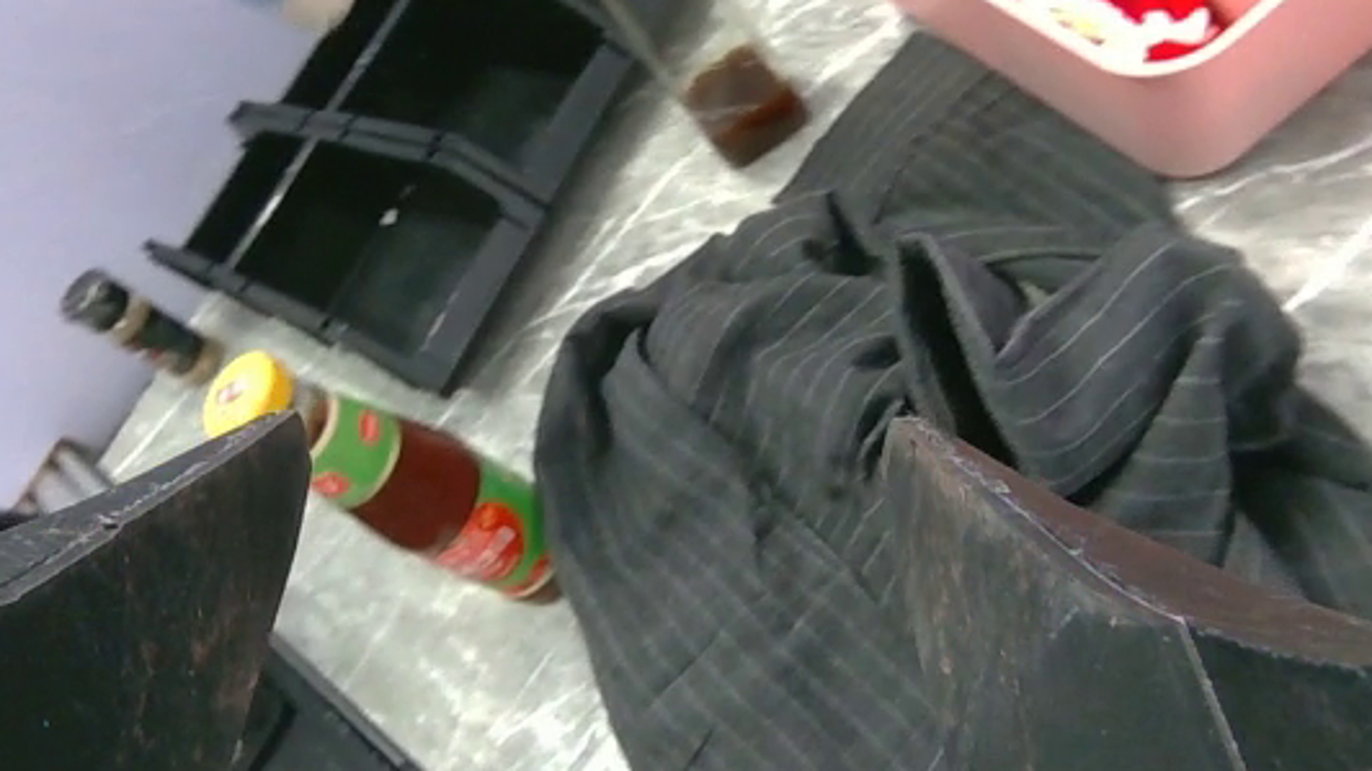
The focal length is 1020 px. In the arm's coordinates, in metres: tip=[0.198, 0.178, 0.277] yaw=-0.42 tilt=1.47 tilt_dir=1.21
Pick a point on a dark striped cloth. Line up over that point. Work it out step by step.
Dark striped cloth: at (963, 266)
Where the gripper would land: (1051, 741)
Offset right in the image ~ 0.029 m, after correcting for the viewing angle (in raw pixels, the point is left of the landing spot)
Offset up in the image ~ 0.109 m
Image right, in the arm's axes = (cos(yaw), sin(yaw)) = (cos(-0.42), sin(-0.42)) = (0.913, -0.408)
Image up, in the arm's axes = (-sin(yaw), cos(yaw)) = (0.408, 0.913)
Move = offset right * image right + offset up * image up = 0.029 * (0.913, -0.408) + 0.109 * (0.408, 0.913) = (0.071, 0.088) m
Goal = tip + move = (0.198, 0.178) + (0.071, 0.088) = (0.269, 0.266) m
Length of the move = sqrt(0.071**2 + 0.088**2) = 0.113 m
Lined up before the move (within 0.02 m)? 0.113 >= 0.02, so no
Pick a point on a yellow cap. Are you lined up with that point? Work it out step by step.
Yellow cap: at (254, 388)
Where the gripper would land: (1051, 741)
Offset right in the image ~ -0.203 m
Offset up in the image ~ 0.107 m
Image right, in the arm's axes = (cos(yaw), sin(yaw)) = (cos(-0.42), sin(-0.42)) = (0.913, -0.408)
Image up, in the arm's axes = (-sin(yaw), cos(yaw)) = (0.408, 0.913)
Move = offset right * image right + offset up * image up = -0.203 * (0.913, -0.408) + 0.107 * (0.408, 0.913) = (-0.142, 0.181) m
Goal = tip + move = (0.198, 0.178) + (-0.142, 0.181) = (0.056, 0.359) m
Length of the move = sqrt((-0.142)**2 + 0.181**2) = 0.230 m
Lined up (within 0.02 m)? 0.230 >= 0.02, so no
